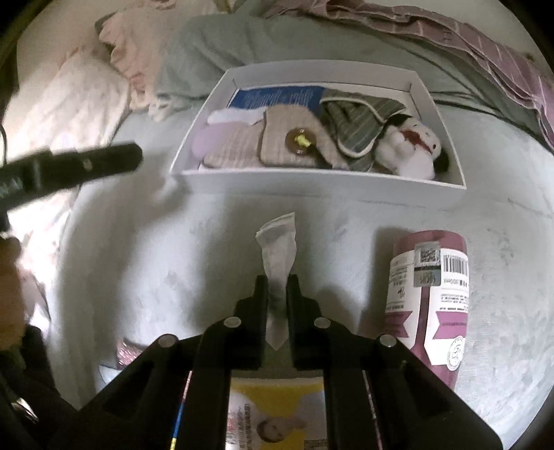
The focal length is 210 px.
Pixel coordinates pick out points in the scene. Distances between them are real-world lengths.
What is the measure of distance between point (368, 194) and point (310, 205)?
0.049m

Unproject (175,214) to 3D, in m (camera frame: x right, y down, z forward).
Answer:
(-0.105, -0.015, 0.207)

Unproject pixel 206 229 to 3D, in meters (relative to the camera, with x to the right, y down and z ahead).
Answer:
(-0.062, 0.001, 0.188)

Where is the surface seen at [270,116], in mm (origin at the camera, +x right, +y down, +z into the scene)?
(-4, -98, 169)

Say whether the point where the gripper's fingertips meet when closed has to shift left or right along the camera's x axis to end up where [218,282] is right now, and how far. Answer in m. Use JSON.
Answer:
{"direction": "left", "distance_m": 0.046}

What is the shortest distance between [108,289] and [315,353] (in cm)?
24.2

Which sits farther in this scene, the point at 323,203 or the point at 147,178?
the point at 147,178

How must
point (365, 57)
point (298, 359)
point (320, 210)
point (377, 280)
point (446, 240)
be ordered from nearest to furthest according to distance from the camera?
point (298, 359), point (446, 240), point (377, 280), point (320, 210), point (365, 57)

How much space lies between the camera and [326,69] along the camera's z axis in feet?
0.720

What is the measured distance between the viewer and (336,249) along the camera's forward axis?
152 mm

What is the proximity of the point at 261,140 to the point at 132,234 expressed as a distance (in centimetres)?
18.5

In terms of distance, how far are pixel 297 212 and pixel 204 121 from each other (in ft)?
0.525

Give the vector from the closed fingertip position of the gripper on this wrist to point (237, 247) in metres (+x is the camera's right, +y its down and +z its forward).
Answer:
(-0.031, -0.021, 0.042)

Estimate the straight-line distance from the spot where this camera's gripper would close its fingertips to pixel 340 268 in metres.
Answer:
0.048

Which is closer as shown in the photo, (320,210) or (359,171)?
(359,171)

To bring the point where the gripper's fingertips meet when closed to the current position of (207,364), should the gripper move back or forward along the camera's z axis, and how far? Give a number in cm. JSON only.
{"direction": "back", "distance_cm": 7.4}

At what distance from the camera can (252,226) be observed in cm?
17.8

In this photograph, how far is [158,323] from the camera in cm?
15.4

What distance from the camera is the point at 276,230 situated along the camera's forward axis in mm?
125

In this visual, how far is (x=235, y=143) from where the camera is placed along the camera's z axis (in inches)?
6.73

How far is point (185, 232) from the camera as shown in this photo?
0.632ft

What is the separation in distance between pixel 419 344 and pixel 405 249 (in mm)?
54

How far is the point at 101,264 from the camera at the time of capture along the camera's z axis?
0.677 feet

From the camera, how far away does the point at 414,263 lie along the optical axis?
9.4 centimetres

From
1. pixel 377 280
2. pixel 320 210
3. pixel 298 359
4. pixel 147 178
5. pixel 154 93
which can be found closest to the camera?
pixel 298 359

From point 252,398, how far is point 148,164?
323 mm
